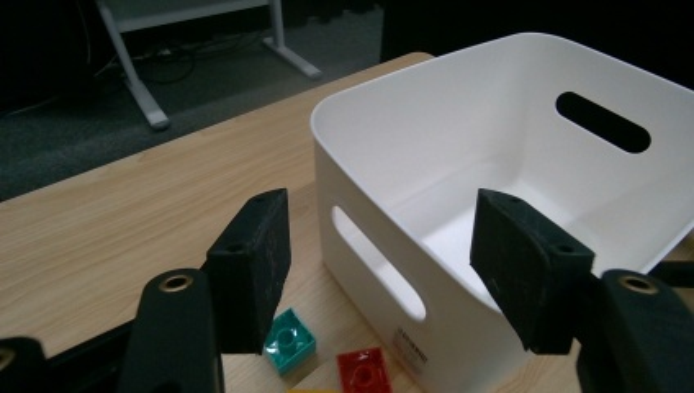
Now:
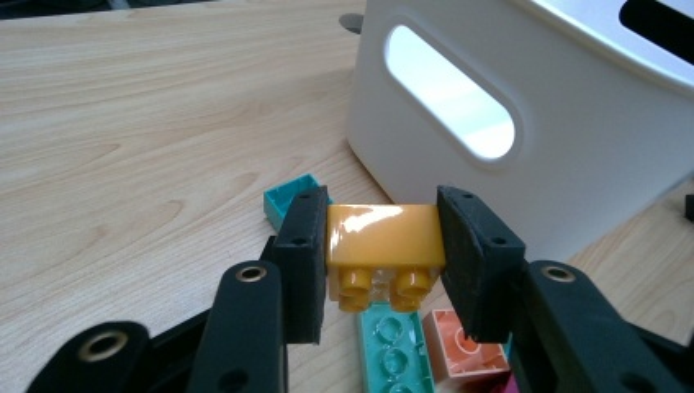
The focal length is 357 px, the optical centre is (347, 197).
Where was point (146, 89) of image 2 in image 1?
[157, 233]
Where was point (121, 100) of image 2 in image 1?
[138, 249]
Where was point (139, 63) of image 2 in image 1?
[150, 207]
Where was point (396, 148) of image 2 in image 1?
[357, 283]
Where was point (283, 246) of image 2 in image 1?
on the gripper
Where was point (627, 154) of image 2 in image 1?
[495, 342]
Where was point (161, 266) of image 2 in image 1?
out of view
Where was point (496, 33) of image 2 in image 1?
[395, 244]
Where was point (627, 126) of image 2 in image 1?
[486, 328]
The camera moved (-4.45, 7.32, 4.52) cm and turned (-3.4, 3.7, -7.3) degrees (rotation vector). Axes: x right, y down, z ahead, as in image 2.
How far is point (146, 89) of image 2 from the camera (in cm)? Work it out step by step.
Match in image 1: (157, 233)
Lens distortion: small
Corrected for the turn = (157, 233) rotated by (3.4, -3.7, 7.3) degrees = (125, 186)
Disparity in y = 186 − 89 = 97 px
Pixels from centre = 186 − 197 = -11 px
Depth = (focal length × move down − pixels from centre × move ahead) / disparity = (357 × 7.32 − (-11) × 4.52) / 97 = (2613.24 − (-49.72)) / 97 = 2662.96 / 97 = 27.5 cm
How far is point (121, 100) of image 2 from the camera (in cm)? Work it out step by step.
Match in image 1: (138, 249)
Lens distortion: small
Corrected for the turn = (138, 249) rotated by (3.4, -3.7, 7.3) degrees = (103, 200)
Disparity in y = 200 − 100 = 100 px
Pixels from centre = 200 − 197 = 3 px
Depth = (focal length × move down − pixels from centre × move ahead) / disparity = (357 × 7.32 − 3 × 4.52) / 100 = (2613.24 − 13.56) / 100 = 2599.68 / 100 = 26.0 cm
